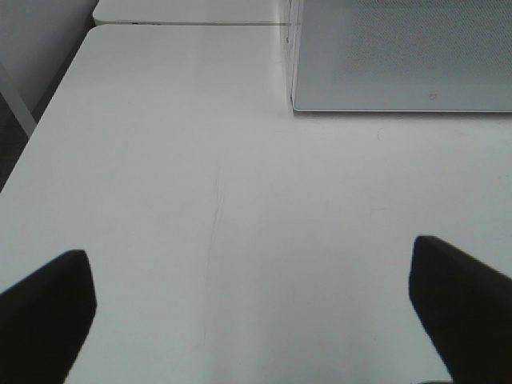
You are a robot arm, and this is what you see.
the microwave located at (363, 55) left or right of hand - Right.
forward reach from the gripper tips to the microwave - 37.7cm.
Camera frame vertical offset sign from the gripper's centerline for the microwave - Up.
